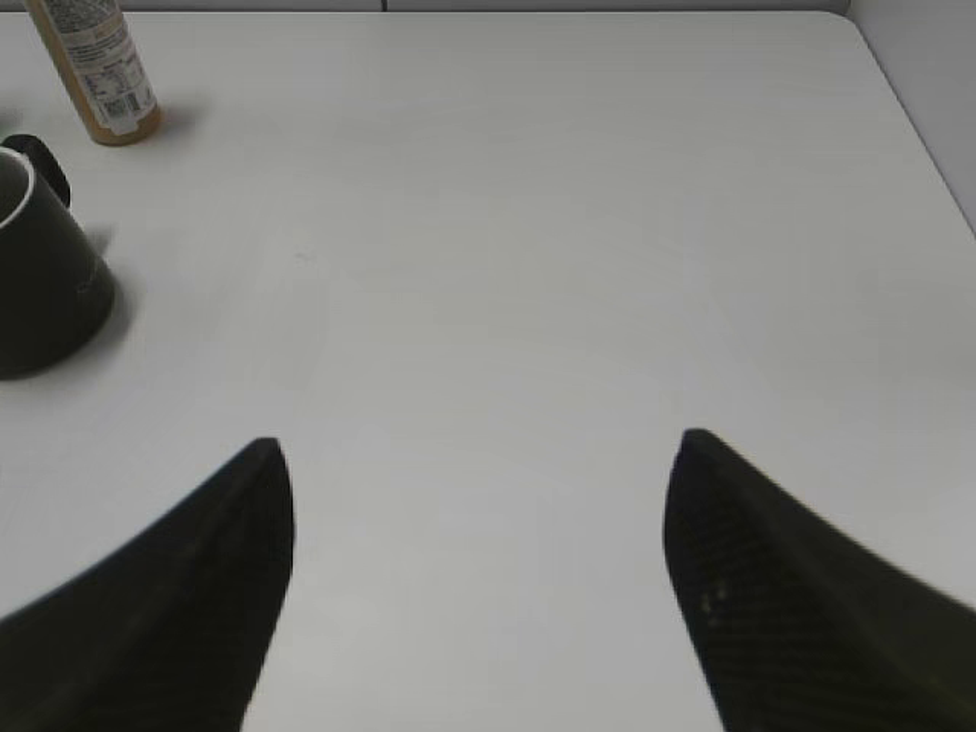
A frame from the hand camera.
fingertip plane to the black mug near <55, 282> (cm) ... 25.8
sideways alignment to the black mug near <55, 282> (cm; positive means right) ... -20.8
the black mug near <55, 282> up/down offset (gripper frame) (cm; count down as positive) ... 5.7
